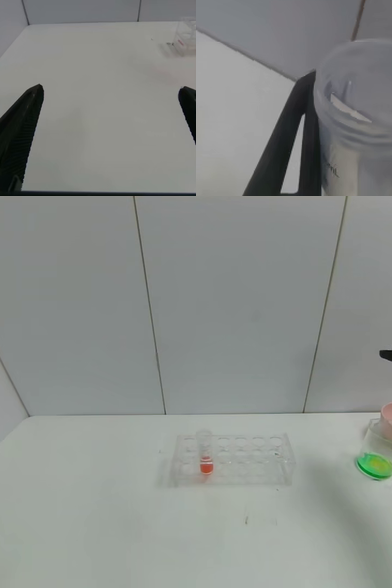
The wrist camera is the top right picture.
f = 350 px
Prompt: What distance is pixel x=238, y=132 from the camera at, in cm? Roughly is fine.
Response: Estimated at 41 centimetres.

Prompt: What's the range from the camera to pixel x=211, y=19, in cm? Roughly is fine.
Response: I'd estimate 46 centimetres.

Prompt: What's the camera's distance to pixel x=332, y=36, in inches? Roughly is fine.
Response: Approximately 14 inches.

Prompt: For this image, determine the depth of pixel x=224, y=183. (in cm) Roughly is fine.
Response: I'd estimate 37 centimetres.

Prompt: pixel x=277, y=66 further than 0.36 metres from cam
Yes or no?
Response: Yes

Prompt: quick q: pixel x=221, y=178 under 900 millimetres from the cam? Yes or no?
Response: Yes

